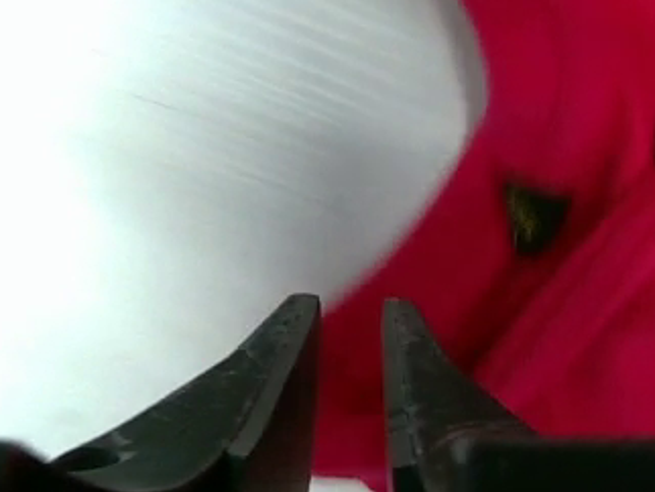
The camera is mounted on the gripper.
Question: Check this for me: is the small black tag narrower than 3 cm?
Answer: yep

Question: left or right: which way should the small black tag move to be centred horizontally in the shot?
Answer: left

